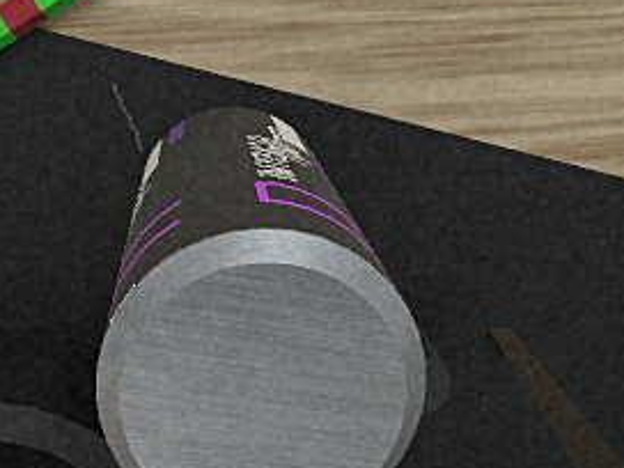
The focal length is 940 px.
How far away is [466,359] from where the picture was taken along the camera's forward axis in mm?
299

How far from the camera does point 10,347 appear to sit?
266 mm

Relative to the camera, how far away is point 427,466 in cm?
30.8

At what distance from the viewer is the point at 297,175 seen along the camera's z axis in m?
0.189

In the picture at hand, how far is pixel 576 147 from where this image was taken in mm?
285

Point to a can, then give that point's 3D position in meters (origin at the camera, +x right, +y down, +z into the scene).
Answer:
(253,336), at (-0.009, 0.016, 0.144)

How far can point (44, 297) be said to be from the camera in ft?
0.909

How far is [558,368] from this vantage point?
0.998 ft
